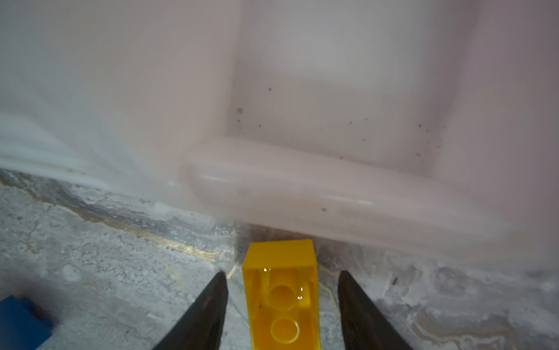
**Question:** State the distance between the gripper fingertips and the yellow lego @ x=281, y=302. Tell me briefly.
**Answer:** The Euclidean distance from the gripper fingertips to the yellow lego @ x=281, y=302 is 0.9 centimetres.

